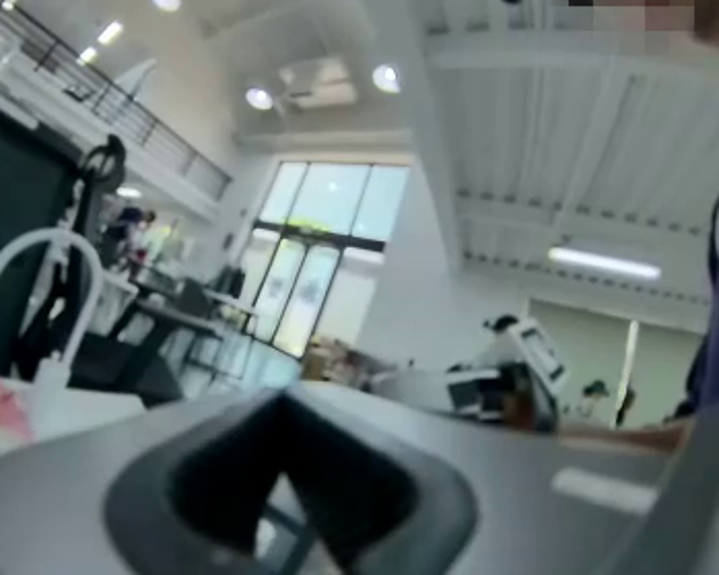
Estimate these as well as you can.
the spot at pixel <172, 178>-to-spot at pixel <310, 157> depth gap: 4 feet.
the spot at pixel <196, 283>-to-spot at pixel <281, 316> depth gap: 12 feet.
measured depth of the spot at pixel <310, 324>: 19 feet.
estimated depth of the spot at pixel <312, 13>: 13 feet.
direct distance the spot at pixel <196, 283>–the spot at pixel <310, 157>: 17 feet.
distance from camera to the spot at pixel <287, 27>: 14 feet.
